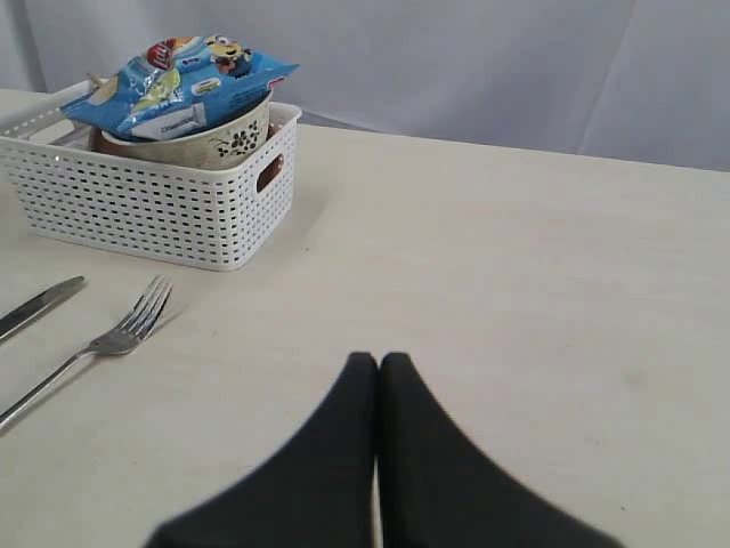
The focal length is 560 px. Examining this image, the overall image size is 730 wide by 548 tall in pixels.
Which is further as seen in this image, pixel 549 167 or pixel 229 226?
pixel 549 167

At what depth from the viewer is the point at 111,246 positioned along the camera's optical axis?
0.455 m

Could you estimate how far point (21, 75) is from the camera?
2.792 ft

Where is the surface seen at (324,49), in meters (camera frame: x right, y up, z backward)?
(-0.054, 0.274, -0.773)

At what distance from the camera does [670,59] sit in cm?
63.6

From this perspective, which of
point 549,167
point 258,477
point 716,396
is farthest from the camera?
point 549,167

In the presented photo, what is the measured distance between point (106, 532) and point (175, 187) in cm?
22.0

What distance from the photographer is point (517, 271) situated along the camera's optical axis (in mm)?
458

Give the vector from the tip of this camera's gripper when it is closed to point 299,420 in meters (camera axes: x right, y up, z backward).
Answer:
(-0.039, -0.067, -0.212)

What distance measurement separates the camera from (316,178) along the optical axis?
22.95 inches

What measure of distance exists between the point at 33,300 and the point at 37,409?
101mm

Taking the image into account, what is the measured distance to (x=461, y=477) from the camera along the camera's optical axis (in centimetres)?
7.2

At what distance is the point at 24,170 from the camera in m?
0.430

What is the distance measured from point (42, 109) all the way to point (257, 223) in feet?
0.689

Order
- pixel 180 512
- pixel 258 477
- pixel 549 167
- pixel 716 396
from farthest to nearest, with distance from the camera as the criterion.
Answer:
pixel 549 167
pixel 716 396
pixel 180 512
pixel 258 477

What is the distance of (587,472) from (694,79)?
51.8 centimetres

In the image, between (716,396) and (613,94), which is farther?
(613,94)

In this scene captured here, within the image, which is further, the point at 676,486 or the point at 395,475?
the point at 676,486

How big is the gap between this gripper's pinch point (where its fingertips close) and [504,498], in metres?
0.056

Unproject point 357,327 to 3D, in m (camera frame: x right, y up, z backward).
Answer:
(-0.004, -0.055, -0.400)

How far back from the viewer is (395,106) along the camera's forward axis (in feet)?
2.597

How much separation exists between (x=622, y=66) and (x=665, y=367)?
41.7 cm

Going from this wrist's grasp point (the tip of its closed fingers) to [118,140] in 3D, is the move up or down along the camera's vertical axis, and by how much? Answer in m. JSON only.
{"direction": "up", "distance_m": 0.108}

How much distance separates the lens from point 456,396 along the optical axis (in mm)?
351

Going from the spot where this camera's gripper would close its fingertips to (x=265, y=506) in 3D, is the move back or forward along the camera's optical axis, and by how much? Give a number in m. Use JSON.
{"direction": "back", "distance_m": 0.057}

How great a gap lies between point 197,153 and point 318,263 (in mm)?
130

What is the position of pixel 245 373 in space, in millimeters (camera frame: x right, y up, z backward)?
(-76, -79, -361)
